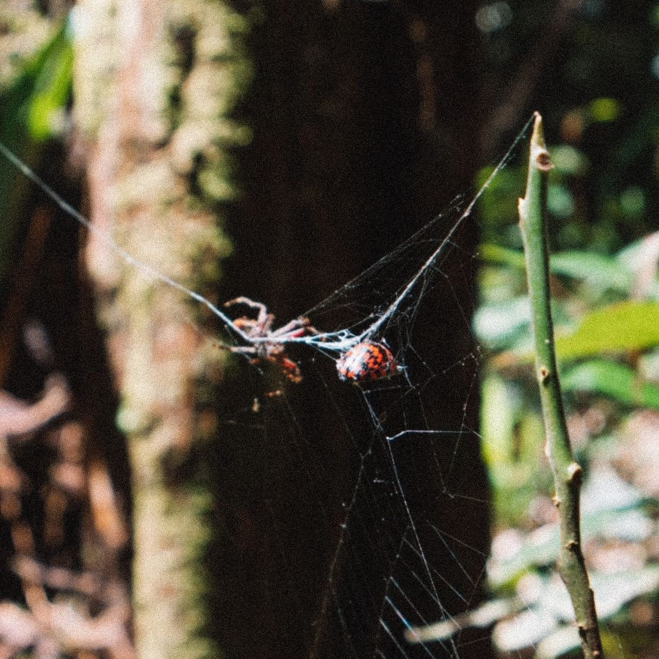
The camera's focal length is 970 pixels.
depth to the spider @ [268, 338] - 5.3 inches
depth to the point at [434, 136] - 5.9 inches
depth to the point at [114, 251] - 6.0 inches
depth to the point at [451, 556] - 5.5 inches
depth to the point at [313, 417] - 5.7 inches
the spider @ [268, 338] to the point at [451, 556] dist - 1.6 inches
